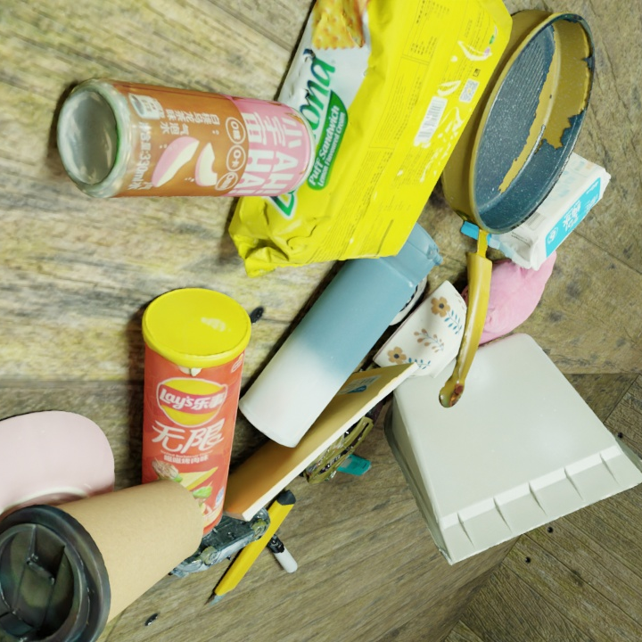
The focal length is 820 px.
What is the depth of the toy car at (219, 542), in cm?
78.0
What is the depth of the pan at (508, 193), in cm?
73.2
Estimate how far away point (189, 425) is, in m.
0.57
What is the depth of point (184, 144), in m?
0.42
